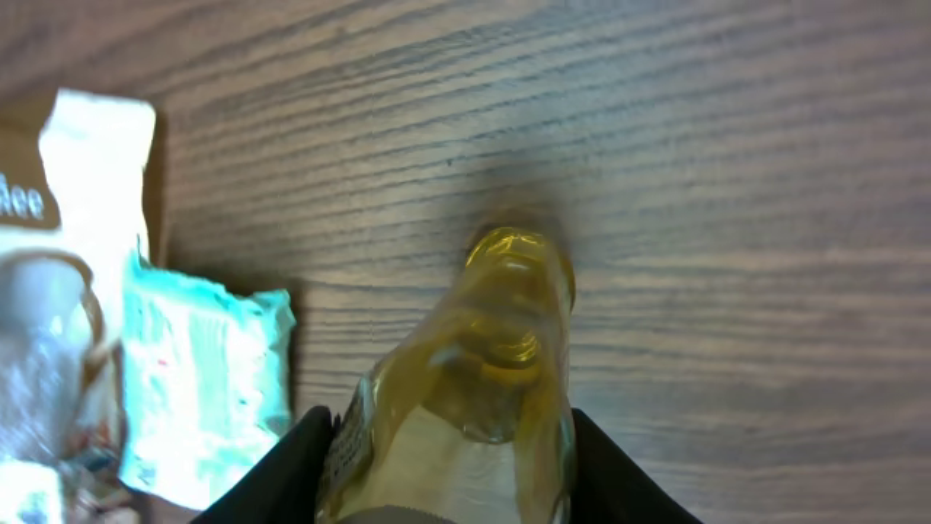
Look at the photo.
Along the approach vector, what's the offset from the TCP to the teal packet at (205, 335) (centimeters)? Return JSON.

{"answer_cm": 8.4}

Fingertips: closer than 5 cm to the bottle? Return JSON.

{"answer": true}

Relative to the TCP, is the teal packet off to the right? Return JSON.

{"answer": false}

